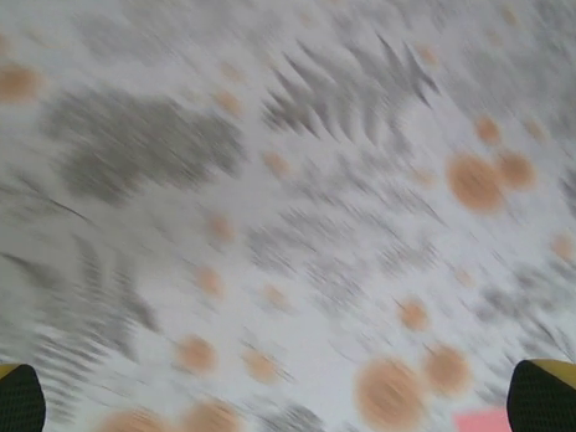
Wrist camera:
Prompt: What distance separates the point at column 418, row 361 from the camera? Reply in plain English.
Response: The distance between the camera and the point at column 418, row 361 comes out to 30.1cm.

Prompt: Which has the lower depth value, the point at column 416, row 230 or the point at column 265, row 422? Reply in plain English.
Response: Of the point at column 265, row 422 and the point at column 416, row 230, the one nearer the lens is the point at column 265, row 422.

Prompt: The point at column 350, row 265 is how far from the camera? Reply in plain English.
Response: Looking through the camera, the point at column 350, row 265 is about 31.6cm away.

